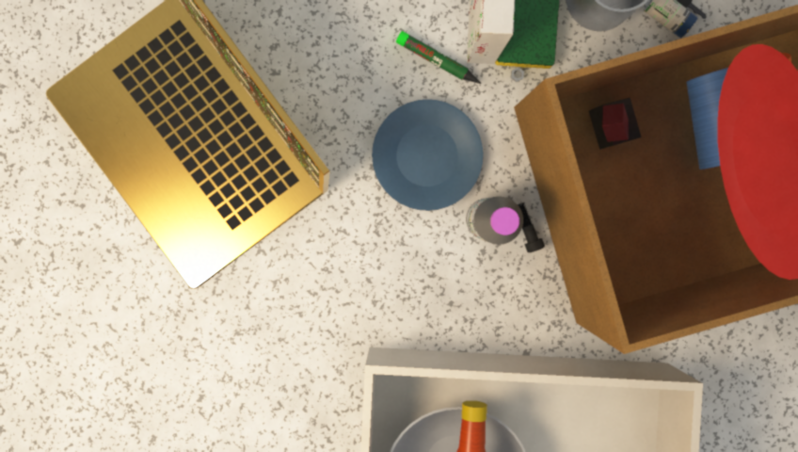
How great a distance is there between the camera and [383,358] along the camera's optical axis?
0.953 meters

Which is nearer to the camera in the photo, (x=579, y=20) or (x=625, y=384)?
(x=625, y=384)

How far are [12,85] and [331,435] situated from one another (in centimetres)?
63.2

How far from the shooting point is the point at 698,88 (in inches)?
37.46

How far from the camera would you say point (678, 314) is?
873 millimetres

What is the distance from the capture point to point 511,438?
97.3cm

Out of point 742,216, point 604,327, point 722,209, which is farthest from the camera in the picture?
point 722,209

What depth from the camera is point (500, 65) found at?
1014 millimetres

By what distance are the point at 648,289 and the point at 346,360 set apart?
414mm

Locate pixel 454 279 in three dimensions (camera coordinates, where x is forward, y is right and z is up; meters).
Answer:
(1.022, 0.075, -0.071)

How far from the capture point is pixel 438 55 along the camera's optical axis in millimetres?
999

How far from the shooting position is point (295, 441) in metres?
1.028

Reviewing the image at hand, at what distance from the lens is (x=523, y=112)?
96.1 cm

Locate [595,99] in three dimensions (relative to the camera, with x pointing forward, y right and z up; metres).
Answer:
(1.014, 0.260, 0.168)

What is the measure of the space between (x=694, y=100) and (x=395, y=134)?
1.247 feet

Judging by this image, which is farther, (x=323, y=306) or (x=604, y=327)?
(x=323, y=306)

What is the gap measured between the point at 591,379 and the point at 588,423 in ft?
0.481
